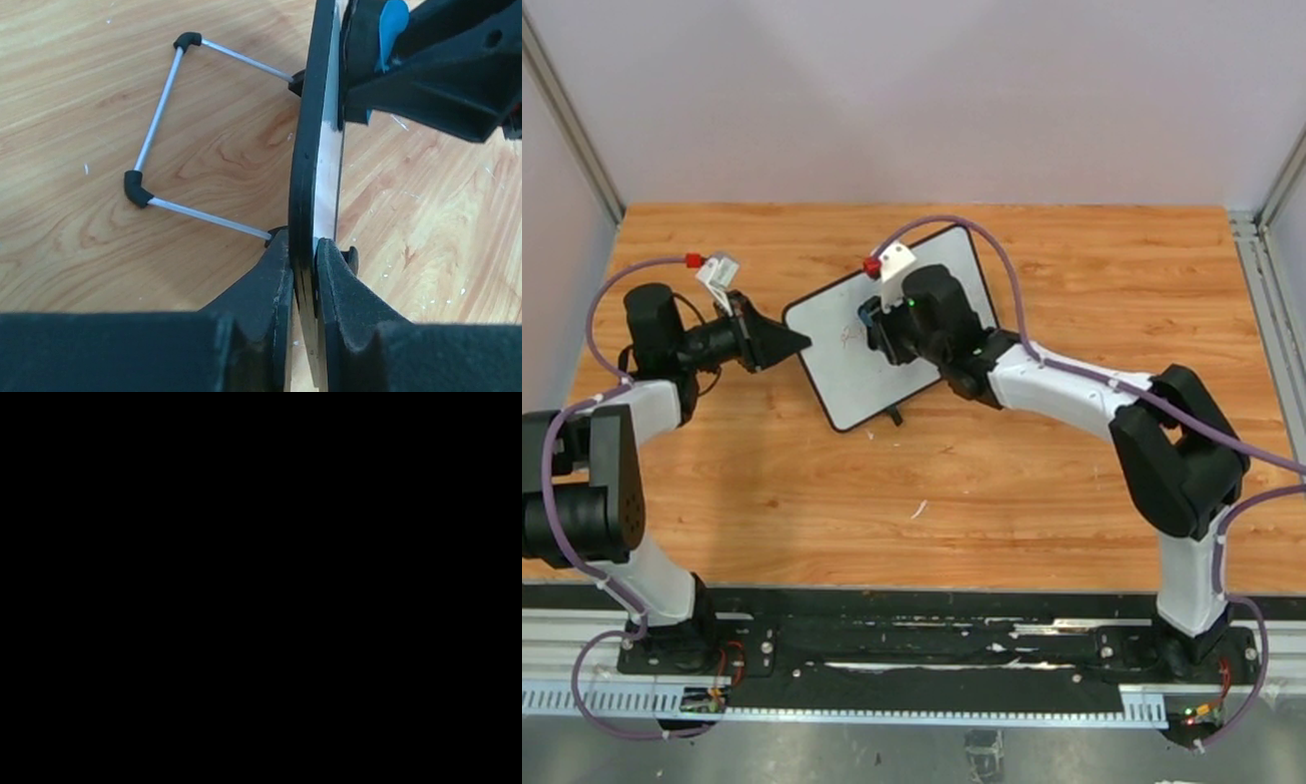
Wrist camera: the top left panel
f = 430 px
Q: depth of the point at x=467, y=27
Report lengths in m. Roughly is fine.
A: 0.21 m
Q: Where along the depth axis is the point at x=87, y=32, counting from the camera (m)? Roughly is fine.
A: 0.32 m
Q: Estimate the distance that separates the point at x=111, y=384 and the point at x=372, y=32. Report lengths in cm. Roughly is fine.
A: 20 cm
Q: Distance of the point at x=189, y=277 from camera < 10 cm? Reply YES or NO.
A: NO
